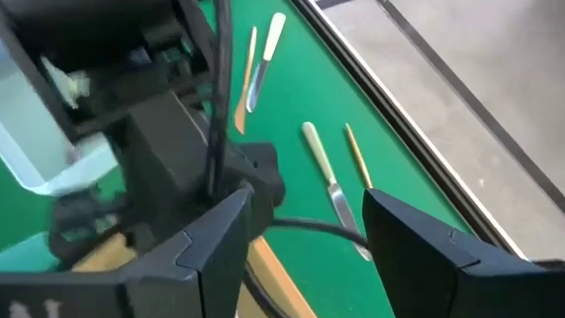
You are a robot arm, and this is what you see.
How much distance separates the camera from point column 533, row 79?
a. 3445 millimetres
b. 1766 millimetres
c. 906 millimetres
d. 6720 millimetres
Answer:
b
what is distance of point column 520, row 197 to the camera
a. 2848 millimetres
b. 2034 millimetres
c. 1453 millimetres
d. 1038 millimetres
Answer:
c
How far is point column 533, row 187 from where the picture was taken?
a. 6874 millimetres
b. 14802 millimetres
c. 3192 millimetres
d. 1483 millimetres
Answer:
d
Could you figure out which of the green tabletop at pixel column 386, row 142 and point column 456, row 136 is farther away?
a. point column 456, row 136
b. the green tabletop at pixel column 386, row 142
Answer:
a
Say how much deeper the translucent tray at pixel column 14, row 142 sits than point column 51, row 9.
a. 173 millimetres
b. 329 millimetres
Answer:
b
